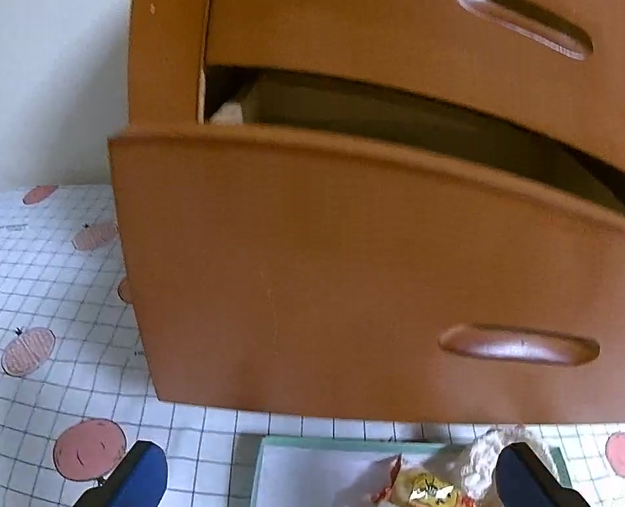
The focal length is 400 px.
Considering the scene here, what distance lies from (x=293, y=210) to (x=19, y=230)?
1.940 ft

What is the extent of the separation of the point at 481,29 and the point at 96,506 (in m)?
0.28

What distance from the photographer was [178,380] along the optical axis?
0.625 ft

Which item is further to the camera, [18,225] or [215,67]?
[18,225]

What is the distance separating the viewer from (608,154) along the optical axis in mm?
236

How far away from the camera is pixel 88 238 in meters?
0.51

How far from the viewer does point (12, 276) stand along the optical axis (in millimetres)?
435

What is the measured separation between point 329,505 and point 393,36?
0.34m

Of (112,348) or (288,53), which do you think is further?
(112,348)

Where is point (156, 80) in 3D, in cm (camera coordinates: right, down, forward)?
(-9.4, -11.0, 21.9)

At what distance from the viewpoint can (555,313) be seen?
0.534 feet

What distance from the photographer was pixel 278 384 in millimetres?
191

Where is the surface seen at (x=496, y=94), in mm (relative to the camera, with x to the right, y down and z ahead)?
(114, -107, 225)

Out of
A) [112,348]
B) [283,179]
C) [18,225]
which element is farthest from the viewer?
[18,225]

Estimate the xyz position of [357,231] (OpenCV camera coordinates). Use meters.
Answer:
(0.016, -0.008, 0.144)

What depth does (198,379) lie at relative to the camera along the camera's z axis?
18.9cm

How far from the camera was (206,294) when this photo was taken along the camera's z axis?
16.0 cm

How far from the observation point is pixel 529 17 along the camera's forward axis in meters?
0.19

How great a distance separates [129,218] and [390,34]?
6.89 inches

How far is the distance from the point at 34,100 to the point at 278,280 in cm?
68.7

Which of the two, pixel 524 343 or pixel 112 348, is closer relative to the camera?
pixel 524 343

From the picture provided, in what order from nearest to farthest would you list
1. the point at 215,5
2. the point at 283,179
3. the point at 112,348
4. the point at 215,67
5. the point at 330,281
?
1. the point at 283,179
2. the point at 330,281
3. the point at 215,5
4. the point at 215,67
5. the point at 112,348

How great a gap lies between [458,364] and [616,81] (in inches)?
9.11
